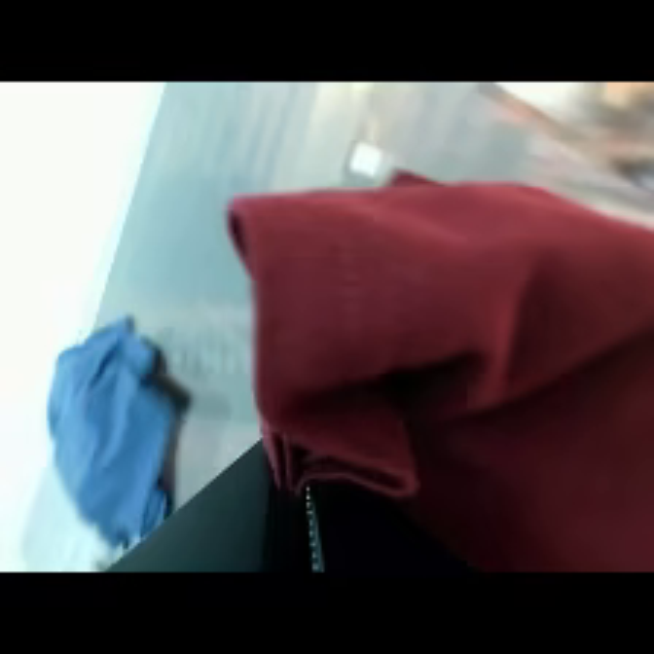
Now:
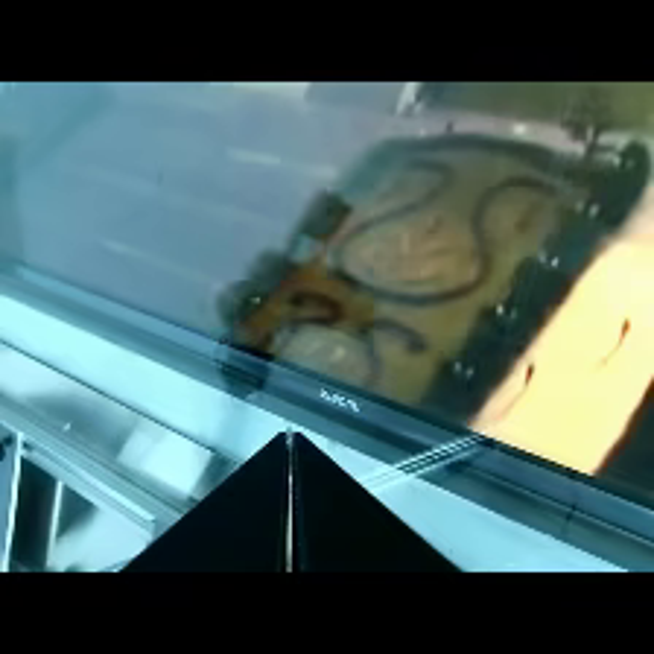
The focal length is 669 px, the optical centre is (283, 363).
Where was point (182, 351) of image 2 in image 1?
out of view
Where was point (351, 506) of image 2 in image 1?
on the gripper
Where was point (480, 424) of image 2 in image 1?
out of view
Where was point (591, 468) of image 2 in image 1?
out of view
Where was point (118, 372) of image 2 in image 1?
out of view
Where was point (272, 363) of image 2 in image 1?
out of view
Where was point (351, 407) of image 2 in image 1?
out of view
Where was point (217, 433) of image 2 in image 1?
out of view
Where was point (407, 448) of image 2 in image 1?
out of view
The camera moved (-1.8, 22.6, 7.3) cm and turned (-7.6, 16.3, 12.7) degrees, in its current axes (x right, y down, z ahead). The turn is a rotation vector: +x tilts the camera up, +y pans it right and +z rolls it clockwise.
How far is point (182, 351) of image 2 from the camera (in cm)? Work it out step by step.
Match in image 1: out of view, so can't triangulate
Estimated depth ≈ 49.4 cm
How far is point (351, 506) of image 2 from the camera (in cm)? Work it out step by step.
Match in image 1: it moves with the camera, so can't triangulate
Estimated depth ≈ 14.8 cm
